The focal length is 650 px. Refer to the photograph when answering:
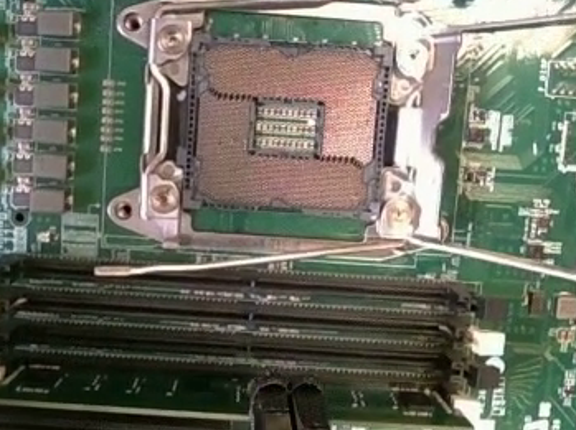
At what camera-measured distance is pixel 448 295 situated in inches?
7.83

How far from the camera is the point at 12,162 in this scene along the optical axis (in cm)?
19.0

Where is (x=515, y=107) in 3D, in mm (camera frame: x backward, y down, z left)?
(-199, -32, -68)

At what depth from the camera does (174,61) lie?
187mm

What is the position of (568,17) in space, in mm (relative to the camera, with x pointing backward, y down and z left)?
(-195, -58, -82)

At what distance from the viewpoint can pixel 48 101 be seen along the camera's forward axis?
0.599 feet

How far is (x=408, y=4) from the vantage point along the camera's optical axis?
191mm

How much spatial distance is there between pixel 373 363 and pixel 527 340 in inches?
1.94

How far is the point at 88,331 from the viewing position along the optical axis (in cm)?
19.5

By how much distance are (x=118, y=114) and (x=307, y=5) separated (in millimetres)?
64

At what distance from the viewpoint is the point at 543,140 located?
201 millimetres

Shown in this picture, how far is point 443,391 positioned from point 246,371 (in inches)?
2.35

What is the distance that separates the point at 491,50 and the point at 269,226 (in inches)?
3.30

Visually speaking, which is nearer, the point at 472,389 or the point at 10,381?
the point at 10,381

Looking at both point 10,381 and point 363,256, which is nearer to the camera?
point 10,381

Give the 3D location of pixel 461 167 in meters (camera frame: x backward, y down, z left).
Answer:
(-0.200, -0.014, -0.052)

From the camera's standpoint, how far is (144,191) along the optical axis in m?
0.189

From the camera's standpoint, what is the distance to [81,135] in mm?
190

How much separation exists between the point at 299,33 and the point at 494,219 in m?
0.082

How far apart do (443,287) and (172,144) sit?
0.303 ft

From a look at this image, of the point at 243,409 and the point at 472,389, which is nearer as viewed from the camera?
the point at 243,409
